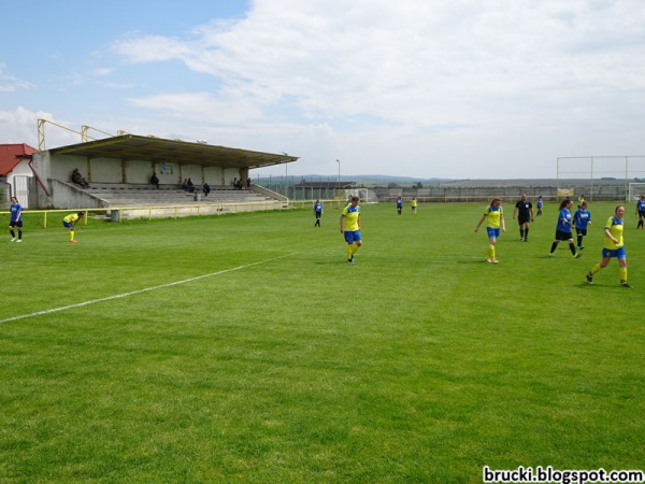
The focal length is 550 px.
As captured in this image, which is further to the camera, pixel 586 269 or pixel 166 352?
pixel 586 269

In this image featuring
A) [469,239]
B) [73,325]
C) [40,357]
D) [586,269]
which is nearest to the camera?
[40,357]

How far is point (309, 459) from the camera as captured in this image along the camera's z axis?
4387 mm

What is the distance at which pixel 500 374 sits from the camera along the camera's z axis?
250 inches

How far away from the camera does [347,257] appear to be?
54.9 feet

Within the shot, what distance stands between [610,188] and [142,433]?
79434 millimetres

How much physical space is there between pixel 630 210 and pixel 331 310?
157ft

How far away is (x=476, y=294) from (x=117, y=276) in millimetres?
8544

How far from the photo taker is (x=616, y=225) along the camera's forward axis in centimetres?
1236

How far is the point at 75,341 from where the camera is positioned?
7746 mm

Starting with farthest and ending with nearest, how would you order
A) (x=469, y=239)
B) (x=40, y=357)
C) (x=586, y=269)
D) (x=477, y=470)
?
(x=469, y=239), (x=586, y=269), (x=40, y=357), (x=477, y=470)

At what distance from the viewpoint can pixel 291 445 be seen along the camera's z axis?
461 cm

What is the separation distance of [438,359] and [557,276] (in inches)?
316

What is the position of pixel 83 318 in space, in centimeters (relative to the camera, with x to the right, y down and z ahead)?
(-394, 127, 909)

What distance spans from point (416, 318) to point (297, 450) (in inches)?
196

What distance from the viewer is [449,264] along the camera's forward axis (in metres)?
16.0

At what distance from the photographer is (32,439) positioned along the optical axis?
187 inches

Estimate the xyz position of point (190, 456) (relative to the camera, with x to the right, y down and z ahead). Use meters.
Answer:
(-1.06, 1.73, 4.46)

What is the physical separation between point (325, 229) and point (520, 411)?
82.3ft

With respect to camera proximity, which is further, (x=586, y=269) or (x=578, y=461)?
(x=586, y=269)

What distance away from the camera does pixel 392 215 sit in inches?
1786

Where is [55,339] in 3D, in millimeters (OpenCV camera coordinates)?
(-3802, 1384, 7859)

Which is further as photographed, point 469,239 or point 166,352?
point 469,239
